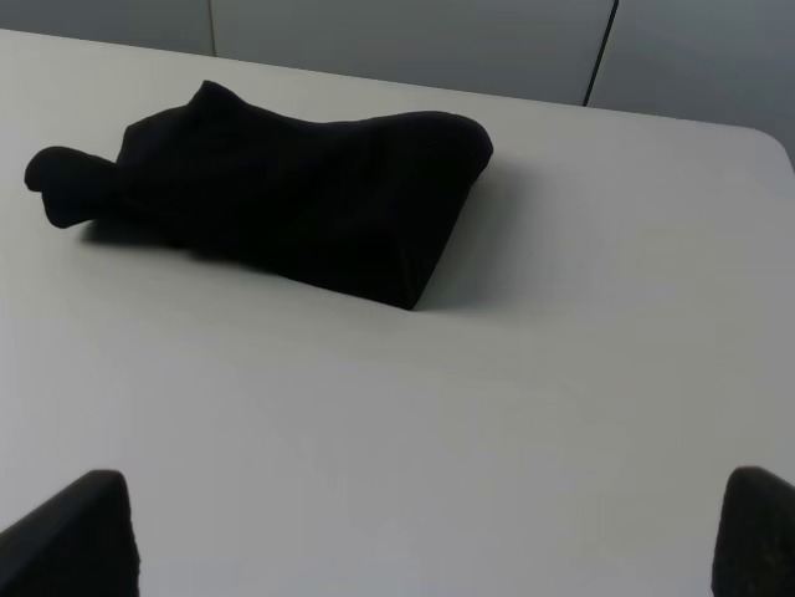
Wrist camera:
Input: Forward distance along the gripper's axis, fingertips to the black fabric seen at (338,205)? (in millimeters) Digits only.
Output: 375
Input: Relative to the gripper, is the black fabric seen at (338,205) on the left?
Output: Yes
